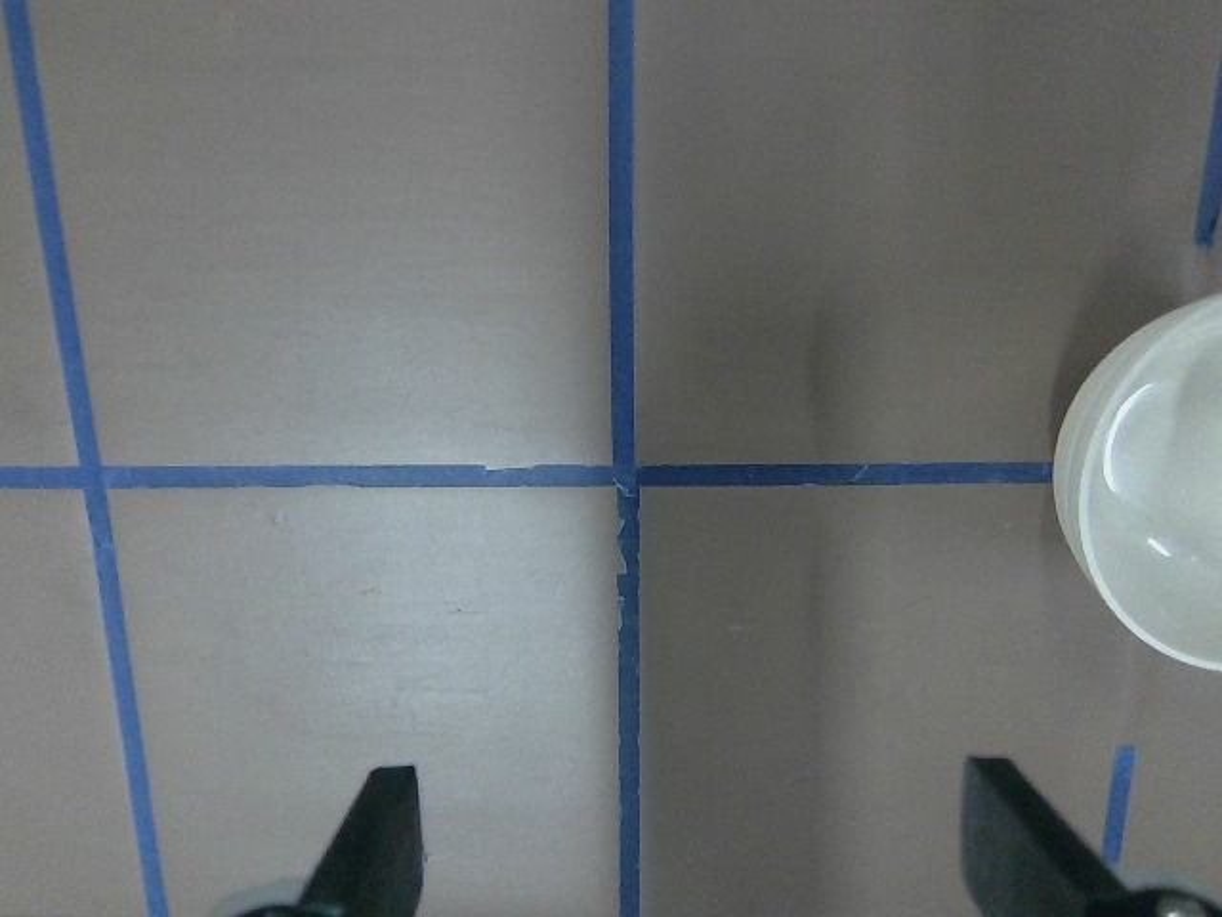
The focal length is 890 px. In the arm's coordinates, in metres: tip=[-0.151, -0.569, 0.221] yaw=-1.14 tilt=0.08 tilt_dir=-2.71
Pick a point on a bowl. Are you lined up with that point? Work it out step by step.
Bowl: at (1154, 509)
Where the gripper would land: (647, 487)
Offset right in the image ≈ 0.224 m
Offset up in the image ≈ -0.015 m
Image right, in the arm's axes = (cos(yaw), sin(yaw)) = (cos(-1.14), sin(-1.14)) = (0.418, -0.909)
Image up, in the arm's axes = (-sin(yaw), cos(yaw)) = (0.909, 0.418)
Move = offset right * image right + offset up * image up = 0.224 * (0.418, -0.909) + (-0.015) * (0.909, 0.418) = (0.080, -0.210) m
Target = tip + move = (-0.151, -0.569) + (0.080, -0.210) = (-0.071, -0.779) m
Distance to move = sqrt(0.080^2 + (-0.210)^2) = 0.225 m
Lined up (within 0.02 m)? 0.225 >= 0.02, so no
